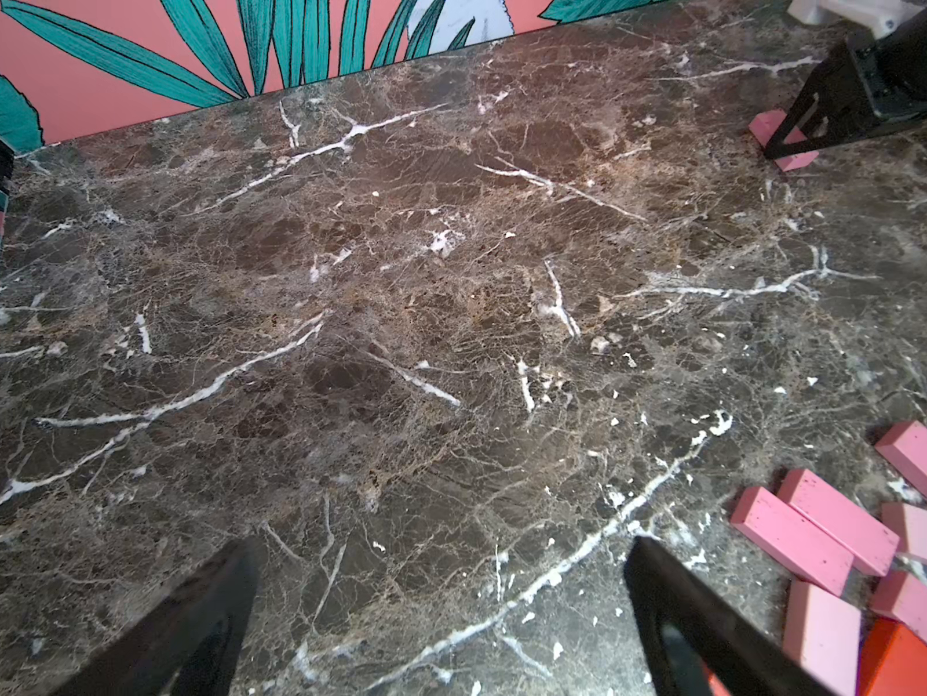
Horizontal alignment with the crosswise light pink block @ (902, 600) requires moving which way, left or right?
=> Right, that's it.
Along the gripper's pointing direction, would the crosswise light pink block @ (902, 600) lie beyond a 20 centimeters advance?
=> No
